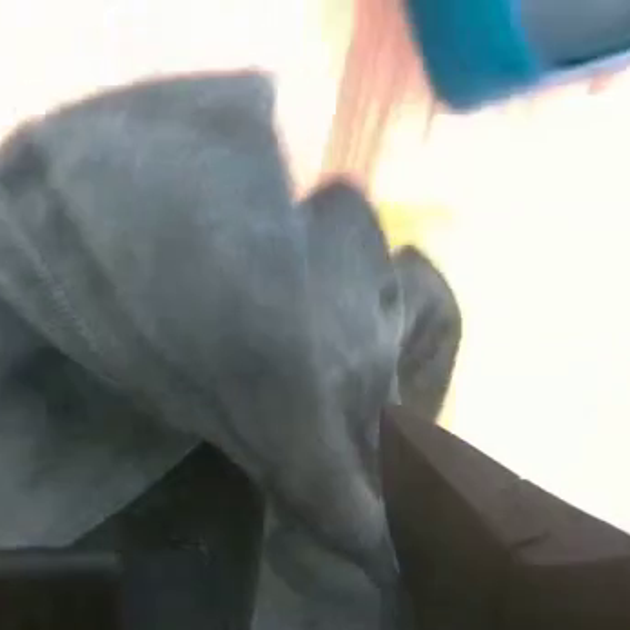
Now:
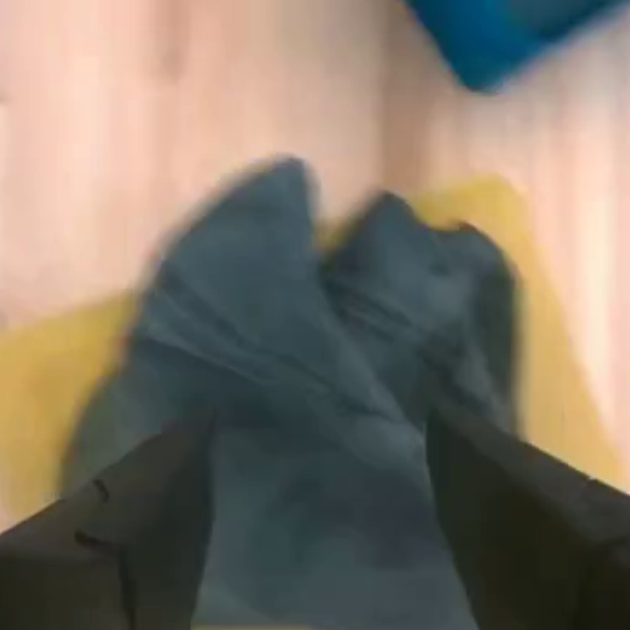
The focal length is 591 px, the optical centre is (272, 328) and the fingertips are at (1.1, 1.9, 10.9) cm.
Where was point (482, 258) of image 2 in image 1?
[430, 295]
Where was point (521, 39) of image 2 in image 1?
[534, 62]
